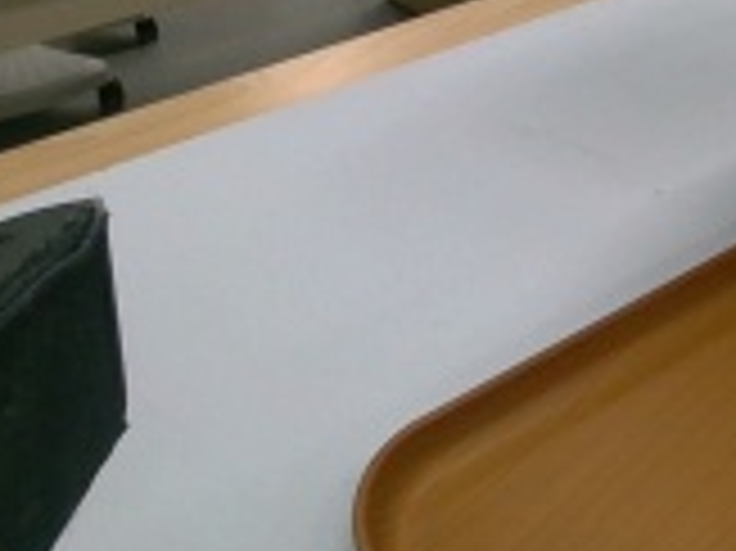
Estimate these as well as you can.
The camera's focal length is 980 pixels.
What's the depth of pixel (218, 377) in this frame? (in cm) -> Looks like 30 centimetres.
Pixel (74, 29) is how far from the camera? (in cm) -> It's about 139 centimetres away.
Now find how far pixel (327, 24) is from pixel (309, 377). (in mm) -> I get 1918 millimetres.
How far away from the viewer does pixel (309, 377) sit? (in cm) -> It's roughly 30 centimetres from the lens.
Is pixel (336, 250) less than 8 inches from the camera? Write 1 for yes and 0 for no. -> 0
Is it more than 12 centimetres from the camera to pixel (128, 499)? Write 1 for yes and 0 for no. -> 1
